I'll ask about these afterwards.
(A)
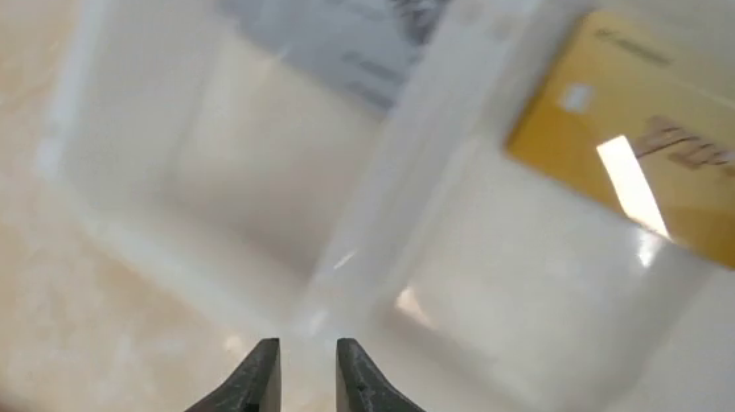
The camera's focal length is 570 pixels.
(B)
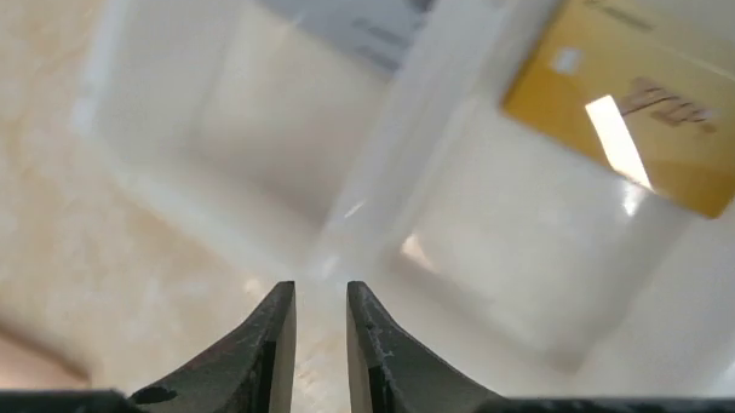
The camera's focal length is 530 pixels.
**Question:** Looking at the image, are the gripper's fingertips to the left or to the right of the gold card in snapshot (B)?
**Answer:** Left

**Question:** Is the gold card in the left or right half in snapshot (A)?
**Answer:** Right

